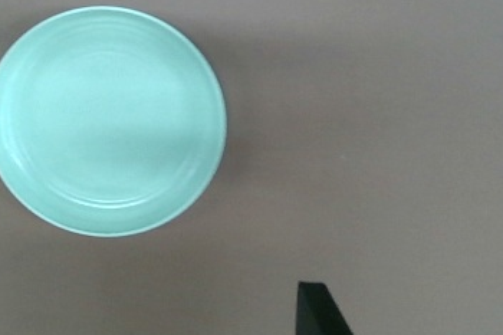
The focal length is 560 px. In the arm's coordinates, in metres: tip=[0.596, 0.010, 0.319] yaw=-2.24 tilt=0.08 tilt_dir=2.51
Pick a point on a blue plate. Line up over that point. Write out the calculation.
Blue plate: at (105, 104)
Spot straight below the gripper: (157, 87)
Error right in the picture: about -0.044 m
Error up in the picture: about -0.014 m
Picture right, in the arm's axes = (cos(yaw), sin(yaw)) = (cos(-2.24), sin(-2.24)) = (-0.620, -0.784)
Picture up, in the arm's axes = (-sin(yaw), cos(yaw)) = (0.784, -0.620)
Move = error right * picture right + error up * picture up = -0.044 * (-0.620, -0.784) + (-0.014) * (0.784, -0.620) = (0.016, 0.043) m
Target = tip + move = (0.596, 0.010) + (0.016, 0.043) = (0.612, 0.053) m
Length of the move = sqrt(0.016^2 + 0.043^2) = 0.046 m
Lined up before moving (within 0.02 m)? 0.046 >= 0.02, so no
